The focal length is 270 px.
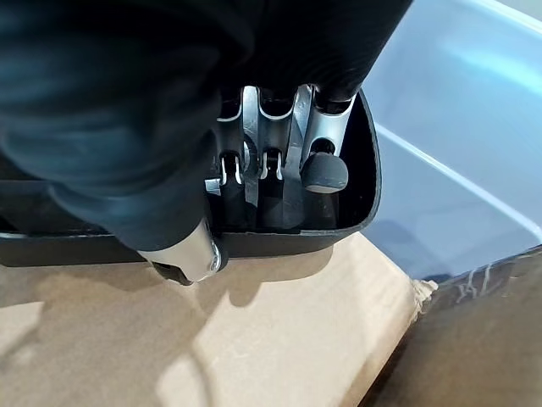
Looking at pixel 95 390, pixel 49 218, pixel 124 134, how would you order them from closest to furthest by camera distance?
pixel 124 134 < pixel 95 390 < pixel 49 218

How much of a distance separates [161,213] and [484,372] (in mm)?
123

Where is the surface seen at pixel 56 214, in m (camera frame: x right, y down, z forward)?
(-0.117, -0.001, 0.157)

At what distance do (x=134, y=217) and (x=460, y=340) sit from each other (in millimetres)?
139

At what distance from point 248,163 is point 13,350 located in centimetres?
15.4

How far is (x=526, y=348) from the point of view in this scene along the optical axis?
0.287 ft

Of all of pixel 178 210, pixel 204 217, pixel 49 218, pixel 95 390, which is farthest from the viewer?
pixel 49 218

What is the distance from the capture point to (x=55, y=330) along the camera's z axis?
0.136 m

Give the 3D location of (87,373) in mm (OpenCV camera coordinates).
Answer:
(-82, 75, 129)

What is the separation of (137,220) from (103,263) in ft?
0.342

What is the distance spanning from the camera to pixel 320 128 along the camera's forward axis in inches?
4.50

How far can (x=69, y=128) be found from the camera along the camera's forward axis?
4.6 cm

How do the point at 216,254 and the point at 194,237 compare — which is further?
the point at 216,254

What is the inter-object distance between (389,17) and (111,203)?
0.078 metres

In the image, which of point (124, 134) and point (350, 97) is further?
point (350, 97)

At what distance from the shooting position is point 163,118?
52 mm

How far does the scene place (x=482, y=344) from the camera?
4.08 inches

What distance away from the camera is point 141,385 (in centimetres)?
13.0

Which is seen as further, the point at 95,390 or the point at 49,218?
the point at 49,218

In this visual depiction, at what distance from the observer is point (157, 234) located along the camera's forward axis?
0.244 ft

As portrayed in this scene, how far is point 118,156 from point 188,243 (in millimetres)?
40

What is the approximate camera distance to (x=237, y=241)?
0.136 m

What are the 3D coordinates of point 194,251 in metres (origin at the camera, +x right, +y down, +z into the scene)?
(-0.022, 0.012, 0.091)
